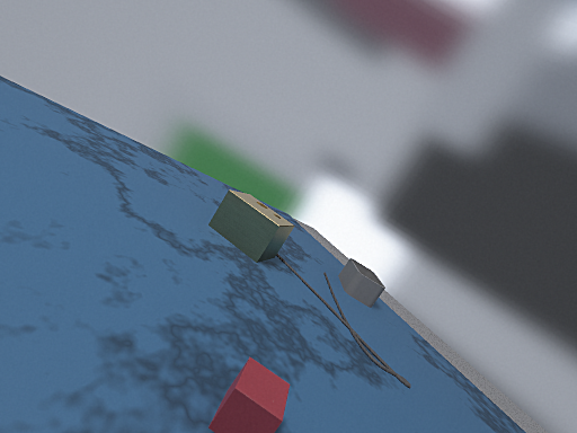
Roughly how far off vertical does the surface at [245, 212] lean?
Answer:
0°.
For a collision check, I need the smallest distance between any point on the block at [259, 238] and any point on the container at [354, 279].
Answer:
0.118 m.
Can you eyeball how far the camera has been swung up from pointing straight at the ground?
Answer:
81°.
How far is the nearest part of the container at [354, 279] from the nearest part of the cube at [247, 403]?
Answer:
0.288 m.
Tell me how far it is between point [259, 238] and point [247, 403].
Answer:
0.212 m.
